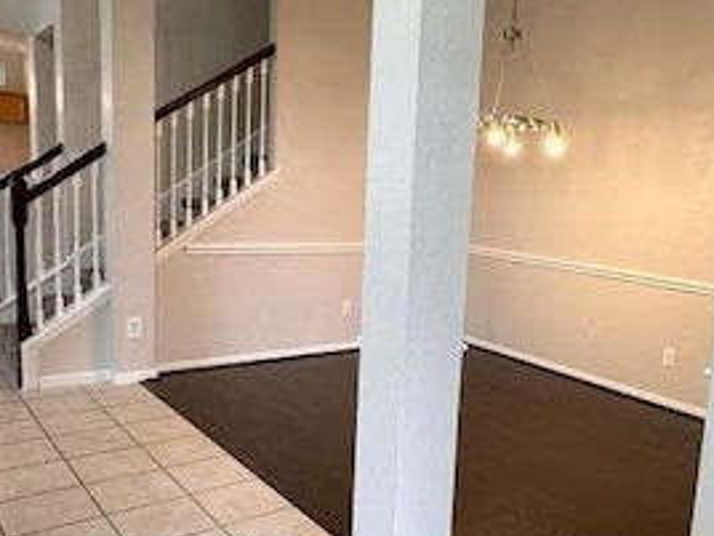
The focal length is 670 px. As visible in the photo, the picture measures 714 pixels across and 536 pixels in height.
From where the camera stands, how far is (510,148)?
436 cm

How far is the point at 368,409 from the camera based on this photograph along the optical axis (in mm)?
2104

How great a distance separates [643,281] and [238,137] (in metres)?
3.04

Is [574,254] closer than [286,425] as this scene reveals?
No

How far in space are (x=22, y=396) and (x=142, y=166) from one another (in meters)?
1.50

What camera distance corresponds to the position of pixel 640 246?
4.33 metres

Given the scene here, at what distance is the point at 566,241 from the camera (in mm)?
4918

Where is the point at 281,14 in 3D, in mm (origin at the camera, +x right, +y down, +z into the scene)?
(-456, -1741, 4921)

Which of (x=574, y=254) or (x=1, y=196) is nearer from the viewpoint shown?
(x=574, y=254)

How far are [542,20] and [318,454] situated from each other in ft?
12.0

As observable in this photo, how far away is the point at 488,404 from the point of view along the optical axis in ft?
13.8

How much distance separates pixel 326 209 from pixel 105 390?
1.98m

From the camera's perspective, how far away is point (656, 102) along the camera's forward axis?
13.8 feet

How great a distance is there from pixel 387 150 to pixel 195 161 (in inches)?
135

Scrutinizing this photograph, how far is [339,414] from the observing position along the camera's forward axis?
13.1ft

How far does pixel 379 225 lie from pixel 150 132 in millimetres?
2795

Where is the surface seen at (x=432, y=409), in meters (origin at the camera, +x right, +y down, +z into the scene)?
(0.25, 0.44, 2.03)

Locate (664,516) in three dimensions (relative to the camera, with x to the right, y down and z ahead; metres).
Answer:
(1.36, 1.09, 2.70)

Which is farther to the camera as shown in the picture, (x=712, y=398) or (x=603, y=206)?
(x=603, y=206)

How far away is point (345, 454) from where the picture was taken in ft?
11.3

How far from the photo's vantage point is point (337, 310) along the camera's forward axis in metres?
5.46

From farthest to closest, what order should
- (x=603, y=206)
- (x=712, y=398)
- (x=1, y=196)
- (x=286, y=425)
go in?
(x=1, y=196)
(x=603, y=206)
(x=286, y=425)
(x=712, y=398)

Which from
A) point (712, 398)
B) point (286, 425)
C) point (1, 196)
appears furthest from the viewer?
point (1, 196)
